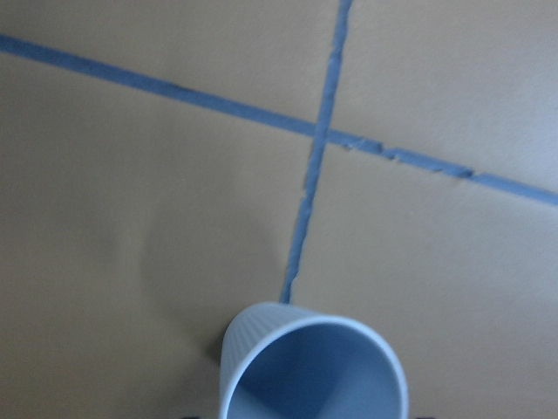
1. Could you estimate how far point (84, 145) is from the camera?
Around 24.4cm
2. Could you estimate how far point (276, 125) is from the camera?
Around 27.5cm
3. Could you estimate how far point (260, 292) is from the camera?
Around 27.0cm
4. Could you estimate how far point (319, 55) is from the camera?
Around 28.3cm
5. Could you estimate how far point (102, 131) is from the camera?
Around 24.7cm
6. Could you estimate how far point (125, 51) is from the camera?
Around 25.1cm
